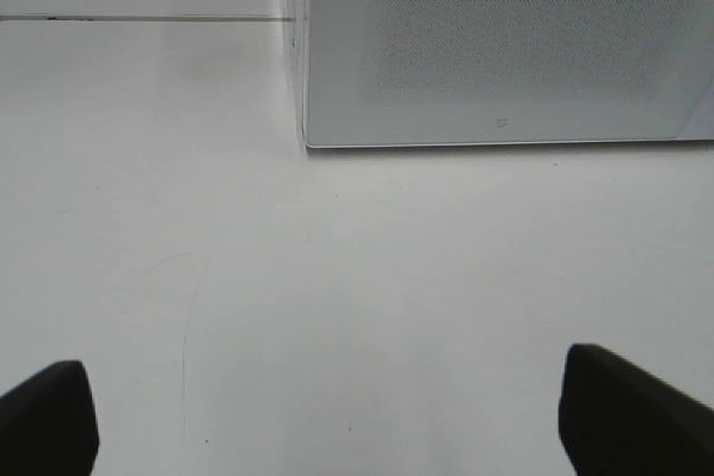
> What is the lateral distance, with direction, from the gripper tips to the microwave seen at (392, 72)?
Just about 2.2 inches to the right.
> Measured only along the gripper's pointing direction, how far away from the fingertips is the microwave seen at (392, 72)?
The microwave seen at (392, 72) is 16.0 inches ahead.
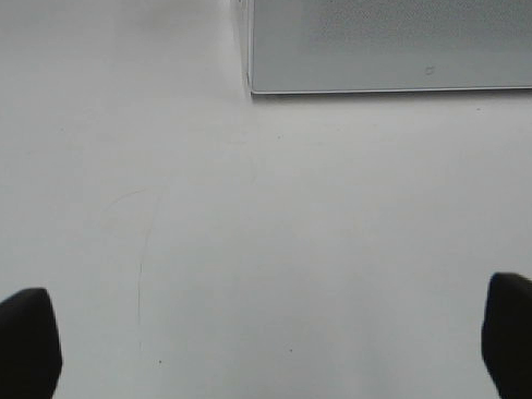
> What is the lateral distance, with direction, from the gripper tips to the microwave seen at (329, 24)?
Just about 2.2 inches to the right.
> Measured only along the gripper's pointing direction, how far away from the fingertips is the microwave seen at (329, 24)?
The microwave seen at (329, 24) is 16.0 inches ahead.
